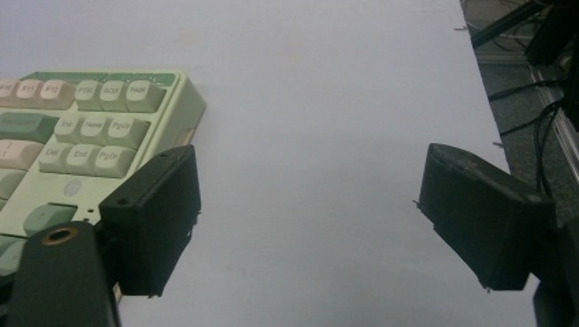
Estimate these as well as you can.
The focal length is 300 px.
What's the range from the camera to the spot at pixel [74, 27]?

approximately 0.31 meters

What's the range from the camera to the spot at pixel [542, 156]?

approximately 0.95 meters

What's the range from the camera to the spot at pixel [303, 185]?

approximately 0.17 meters

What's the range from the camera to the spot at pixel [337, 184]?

approximately 0.17 meters

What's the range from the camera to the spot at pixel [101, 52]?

approximately 0.28 meters

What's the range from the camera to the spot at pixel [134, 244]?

approximately 0.07 meters

